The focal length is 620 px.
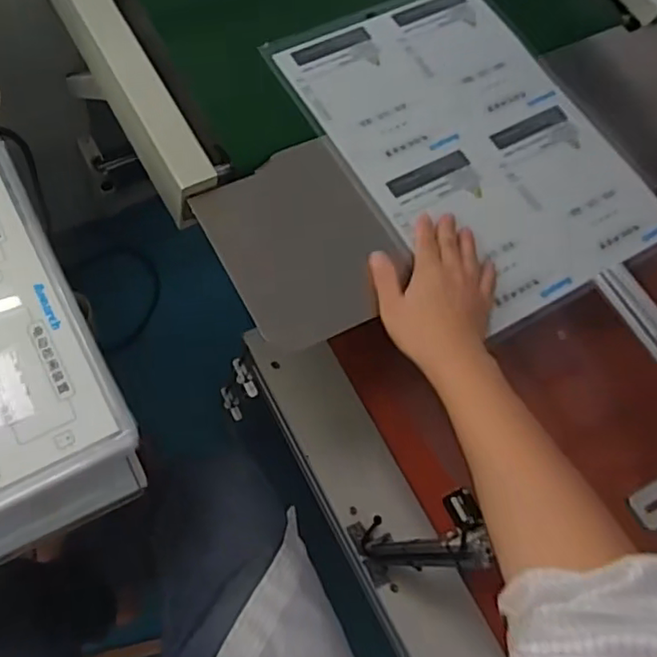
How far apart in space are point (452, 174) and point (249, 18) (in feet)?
1.41

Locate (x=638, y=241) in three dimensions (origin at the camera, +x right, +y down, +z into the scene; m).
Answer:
(0.296, -0.089, 0.703)

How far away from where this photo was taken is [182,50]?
2.909 feet

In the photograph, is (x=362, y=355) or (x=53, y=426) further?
(x=362, y=355)

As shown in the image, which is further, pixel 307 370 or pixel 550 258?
pixel 307 370

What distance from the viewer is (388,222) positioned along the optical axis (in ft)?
2.04

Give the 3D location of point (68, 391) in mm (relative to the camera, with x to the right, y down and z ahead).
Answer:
(-185, 45, 407)

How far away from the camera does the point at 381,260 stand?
23.16 inches

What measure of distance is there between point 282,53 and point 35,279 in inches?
15.47

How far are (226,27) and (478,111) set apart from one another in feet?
1.33

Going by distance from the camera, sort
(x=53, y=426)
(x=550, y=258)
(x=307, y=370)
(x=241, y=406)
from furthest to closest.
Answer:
(x=241, y=406), (x=307, y=370), (x=550, y=258), (x=53, y=426)

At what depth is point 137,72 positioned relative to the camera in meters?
0.59

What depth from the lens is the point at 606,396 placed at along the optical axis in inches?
32.20

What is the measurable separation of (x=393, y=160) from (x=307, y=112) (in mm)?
101

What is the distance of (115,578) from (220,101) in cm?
73.1

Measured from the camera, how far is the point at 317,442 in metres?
0.85

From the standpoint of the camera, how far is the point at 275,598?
1.864ft

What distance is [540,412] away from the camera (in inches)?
35.03

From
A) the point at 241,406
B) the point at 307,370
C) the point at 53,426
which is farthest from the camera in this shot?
the point at 241,406

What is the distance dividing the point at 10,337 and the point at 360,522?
548mm

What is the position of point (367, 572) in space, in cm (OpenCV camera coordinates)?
(3.7, 30.9, 82.3)

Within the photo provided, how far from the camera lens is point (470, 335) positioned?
1.746 feet
